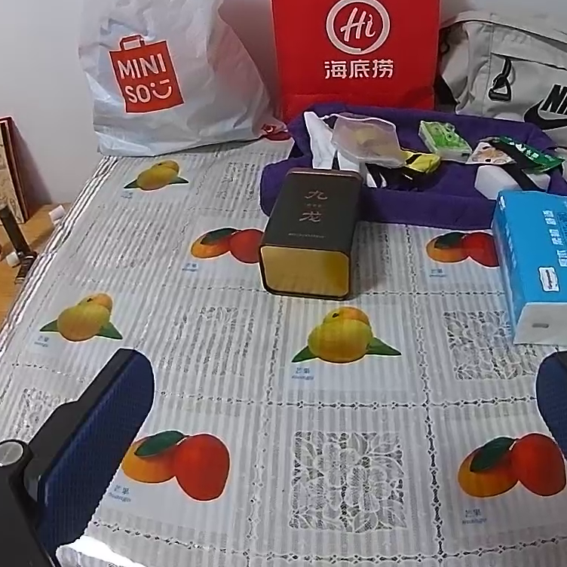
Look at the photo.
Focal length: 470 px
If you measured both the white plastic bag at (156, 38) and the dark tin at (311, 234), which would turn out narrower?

dark tin

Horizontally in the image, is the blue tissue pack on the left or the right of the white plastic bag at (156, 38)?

right

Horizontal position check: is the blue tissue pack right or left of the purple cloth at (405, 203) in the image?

right

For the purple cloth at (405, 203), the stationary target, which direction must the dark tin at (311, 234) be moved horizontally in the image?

right

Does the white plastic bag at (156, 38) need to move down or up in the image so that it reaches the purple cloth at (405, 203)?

down

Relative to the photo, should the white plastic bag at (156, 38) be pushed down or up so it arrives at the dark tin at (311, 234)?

down

